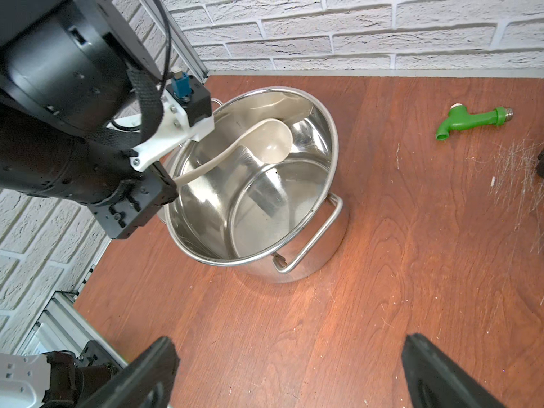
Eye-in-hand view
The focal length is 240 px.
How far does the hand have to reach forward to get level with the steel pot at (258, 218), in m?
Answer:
approximately 0.370 m
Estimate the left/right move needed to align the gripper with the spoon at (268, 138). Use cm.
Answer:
5.1 cm left
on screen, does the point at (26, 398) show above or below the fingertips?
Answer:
below
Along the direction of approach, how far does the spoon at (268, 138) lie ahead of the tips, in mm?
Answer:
approximately 430 mm
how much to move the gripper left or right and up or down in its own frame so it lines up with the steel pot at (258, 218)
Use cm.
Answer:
7.1 cm left and 14.1 cm down
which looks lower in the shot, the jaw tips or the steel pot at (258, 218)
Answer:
the jaw tips
